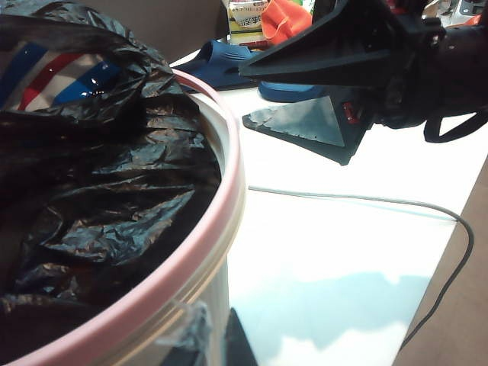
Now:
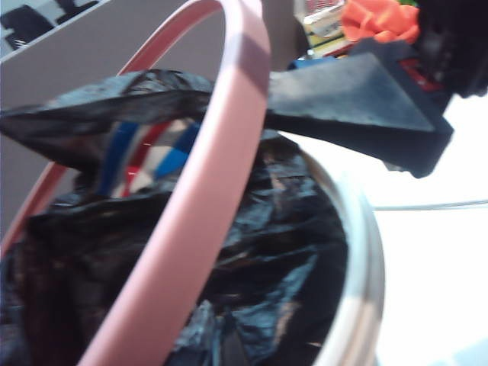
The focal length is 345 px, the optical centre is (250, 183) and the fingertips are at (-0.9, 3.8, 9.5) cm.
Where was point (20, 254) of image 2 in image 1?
out of view
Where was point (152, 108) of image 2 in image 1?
[63, 37]
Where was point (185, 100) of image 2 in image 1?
[98, 37]
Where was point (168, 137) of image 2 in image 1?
[74, 69]
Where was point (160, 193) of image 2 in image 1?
[62, 116]
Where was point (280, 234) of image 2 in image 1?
[166, 171]
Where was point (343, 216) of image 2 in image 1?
[222, 170]
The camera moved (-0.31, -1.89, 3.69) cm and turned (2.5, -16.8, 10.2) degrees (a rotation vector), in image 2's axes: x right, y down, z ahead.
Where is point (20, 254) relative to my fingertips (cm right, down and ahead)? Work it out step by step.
In image 1: out of view, so can't triangulate
Depth by eye: about 23.9 cm
Right of the camera: about -15.8 cm
Down from the camera: about 4.8 cm
From the fingertips = (right, down, depth) - fingertips = (-15.8, 4.8, 23.9) - (-0.9, 3.8, 9.5) = (-14.9, 1.0, 14.4) cm
Between the fingers? no
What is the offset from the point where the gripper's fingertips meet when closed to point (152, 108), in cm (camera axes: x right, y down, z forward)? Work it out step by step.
In image 1: (63, 37)
Lens distortion: small
With the camera's turn undone = (63, 37) rotated by (-2.5, 16.8, -10.2) degrees = (162, 92)
Parallax in y = 92 - 108 = -16 px
Pixels from centre = 92 - 183 = -91 px
Depth = (focal length * move down - pixels from centre * move ahead) / parallax = (345 * (-1.89) - (-91) * 3.69) / (-16) = (-652.05 - (-335.79)) / (-16) = -316.26 / (-16) = 19.8 cm
Right of the camera = (x - centre x) * depth / focal length = (152 - 250) * 19.8 / 345 = -5.6 cm
Down from the camera = (y - centre y) * depth / focal length = (108 - 183) * 19.8 / 345 = -4.3 cm
From the fingertips = (right, down, depth) - fingertips = (-5.6, -4.3, 19.8) - (-0.9, 3.8, 9.5) = (-4.7, -8.1, 10.3) cm
Between the fingers? no
